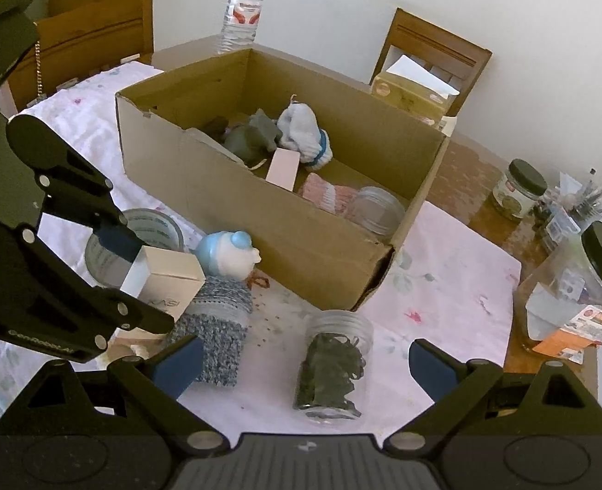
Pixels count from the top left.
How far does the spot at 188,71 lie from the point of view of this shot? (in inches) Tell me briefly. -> It's about 13.5 inches away.
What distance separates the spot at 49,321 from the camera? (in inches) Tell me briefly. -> It's roughly 4.3 inches from the lens.
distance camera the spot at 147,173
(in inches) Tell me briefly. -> Around 12.6 inches.
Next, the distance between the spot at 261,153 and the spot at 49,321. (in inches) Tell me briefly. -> It comes to 12.4 inches.
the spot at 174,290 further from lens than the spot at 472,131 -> No.
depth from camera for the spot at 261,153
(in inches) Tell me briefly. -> It's 15.3 inches away.
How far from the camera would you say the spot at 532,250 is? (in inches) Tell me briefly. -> Close to 17.3 inches.
